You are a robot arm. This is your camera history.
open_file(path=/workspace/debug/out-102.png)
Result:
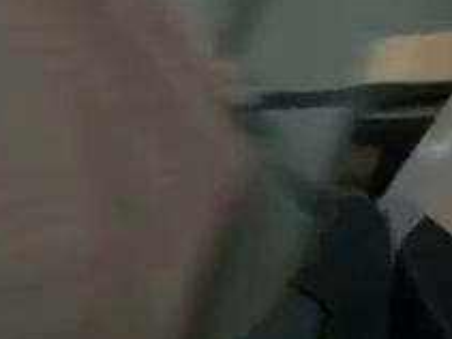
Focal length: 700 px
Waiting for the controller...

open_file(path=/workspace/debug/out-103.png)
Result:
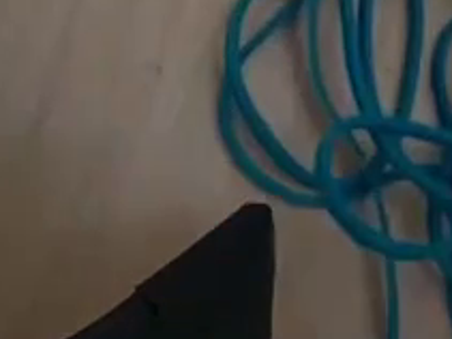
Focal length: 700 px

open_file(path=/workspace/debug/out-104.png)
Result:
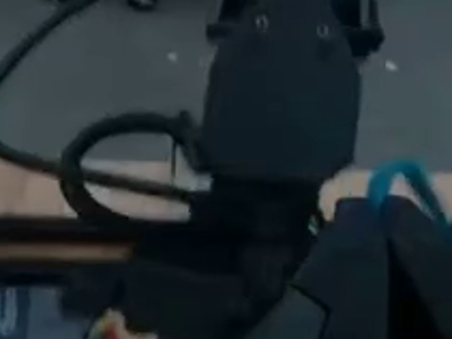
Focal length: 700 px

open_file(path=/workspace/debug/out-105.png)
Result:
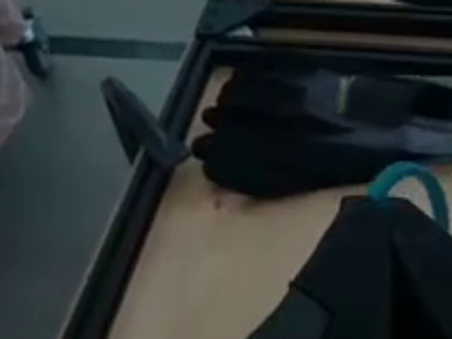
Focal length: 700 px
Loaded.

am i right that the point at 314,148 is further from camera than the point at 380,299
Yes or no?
Yes

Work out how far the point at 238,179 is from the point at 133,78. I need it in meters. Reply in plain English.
Just about 1.20 metres.

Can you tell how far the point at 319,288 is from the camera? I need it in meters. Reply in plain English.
Close to 0.07 metres.

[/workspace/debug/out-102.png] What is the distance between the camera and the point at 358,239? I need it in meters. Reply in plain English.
0.09 metres or so.

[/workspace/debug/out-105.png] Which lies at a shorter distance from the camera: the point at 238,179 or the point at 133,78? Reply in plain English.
The point at 238,179.

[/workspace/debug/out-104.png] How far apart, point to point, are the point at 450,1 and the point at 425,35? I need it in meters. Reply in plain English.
0.45 metres

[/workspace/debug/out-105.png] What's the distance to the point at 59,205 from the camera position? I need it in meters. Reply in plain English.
1.41 metres.

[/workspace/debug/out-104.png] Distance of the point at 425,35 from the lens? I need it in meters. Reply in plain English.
That's 2.82 metres.

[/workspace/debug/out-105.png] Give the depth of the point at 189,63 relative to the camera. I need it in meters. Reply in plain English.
Close to 0.58 metres.

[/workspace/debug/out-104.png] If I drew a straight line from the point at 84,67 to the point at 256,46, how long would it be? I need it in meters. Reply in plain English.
About 2.17 metres, straight-line.

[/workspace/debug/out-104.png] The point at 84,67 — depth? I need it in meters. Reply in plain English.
The point at 84,67 sits about 2.36 metres away.

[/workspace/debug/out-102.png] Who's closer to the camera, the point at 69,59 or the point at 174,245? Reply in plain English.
It's the point at 69,59.

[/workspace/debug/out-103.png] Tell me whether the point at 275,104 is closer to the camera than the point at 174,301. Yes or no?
No

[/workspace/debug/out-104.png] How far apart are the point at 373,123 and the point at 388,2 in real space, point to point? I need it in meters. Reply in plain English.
Roughly 1.00 metres in a straight line.

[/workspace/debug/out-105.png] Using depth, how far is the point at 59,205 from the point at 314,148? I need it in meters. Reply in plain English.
roughly 0.99 metres

